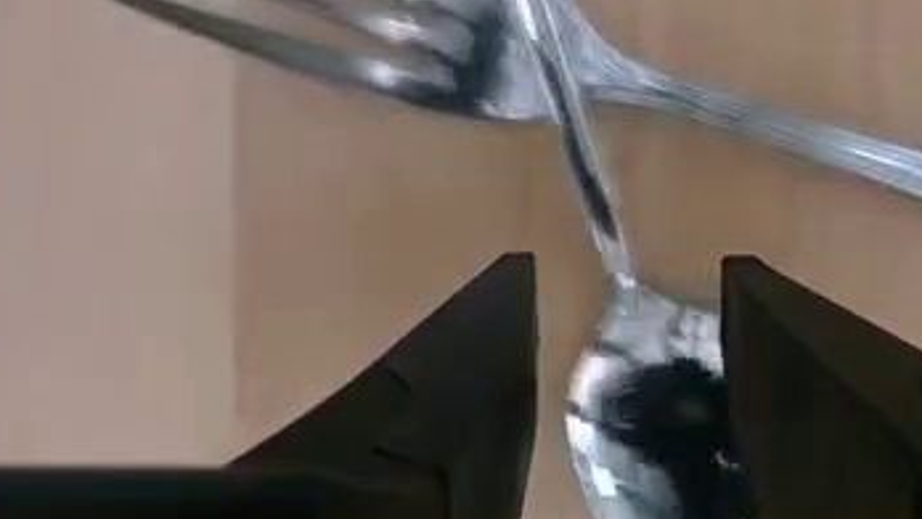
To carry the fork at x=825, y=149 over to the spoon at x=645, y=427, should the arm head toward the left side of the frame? yes
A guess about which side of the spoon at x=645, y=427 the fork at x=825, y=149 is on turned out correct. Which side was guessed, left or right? right
